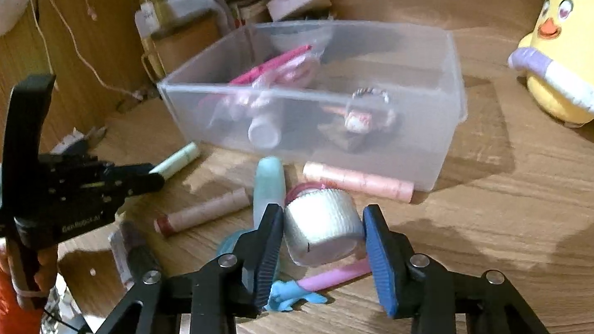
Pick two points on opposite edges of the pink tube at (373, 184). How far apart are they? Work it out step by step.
True span ≈ 8.3 cm
Edge pixels: (302, 170), (413, 193)
Span in pixels = √((413 - 302)² + (193 - 170)²) = 113 px
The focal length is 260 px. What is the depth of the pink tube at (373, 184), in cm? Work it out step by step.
Distance from the camera = focal length · true span / span in pixels = 260 · 8.3 / 113 = 19.1 cm
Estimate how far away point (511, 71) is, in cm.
29.8
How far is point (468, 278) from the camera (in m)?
0.066
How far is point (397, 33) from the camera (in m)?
0.247
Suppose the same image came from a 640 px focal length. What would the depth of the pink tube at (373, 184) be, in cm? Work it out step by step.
Distance from the camera = focal length · true span / span in pixels = 640 · 8.3 / 113 = 47.0 cm
